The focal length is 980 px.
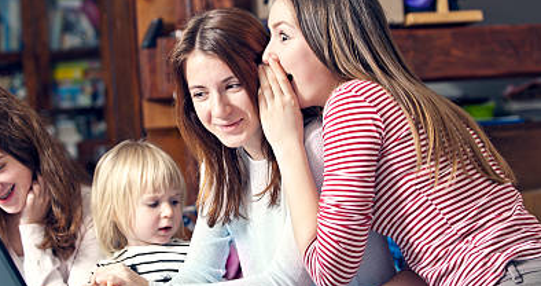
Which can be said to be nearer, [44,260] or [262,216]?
[262,216]

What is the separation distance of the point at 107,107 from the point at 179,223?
422 centimetres

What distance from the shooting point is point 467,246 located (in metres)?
1.37

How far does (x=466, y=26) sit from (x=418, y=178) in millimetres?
1617

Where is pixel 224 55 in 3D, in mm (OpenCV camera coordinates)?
(-78, -147, 1657)

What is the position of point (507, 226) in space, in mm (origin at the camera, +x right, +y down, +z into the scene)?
(329, 116, 1373)

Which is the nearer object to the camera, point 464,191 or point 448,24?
point 464,191

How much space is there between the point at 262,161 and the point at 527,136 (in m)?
1.90

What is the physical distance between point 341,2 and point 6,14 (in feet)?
16.6

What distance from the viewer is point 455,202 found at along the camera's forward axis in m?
1.39

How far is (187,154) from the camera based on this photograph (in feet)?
9.44

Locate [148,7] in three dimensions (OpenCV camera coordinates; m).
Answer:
(-0.41, -0.45, 3.29)

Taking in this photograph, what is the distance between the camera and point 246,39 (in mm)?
1682

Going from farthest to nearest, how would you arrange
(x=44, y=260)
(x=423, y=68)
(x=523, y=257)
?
(x=423, y=68) > (x=44, y=260) > (x=523, y=257)

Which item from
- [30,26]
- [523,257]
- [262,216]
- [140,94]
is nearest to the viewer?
[523,257]

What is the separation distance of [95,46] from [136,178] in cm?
440

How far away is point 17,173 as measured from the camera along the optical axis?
219 centimetres

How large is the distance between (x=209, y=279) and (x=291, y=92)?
413mm

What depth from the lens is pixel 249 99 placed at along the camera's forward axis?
1.65m

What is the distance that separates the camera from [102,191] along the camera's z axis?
2166mm

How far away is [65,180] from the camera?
2.22 meters

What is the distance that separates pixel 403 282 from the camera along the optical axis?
1518 millimetres

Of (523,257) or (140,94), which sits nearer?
(523,257)
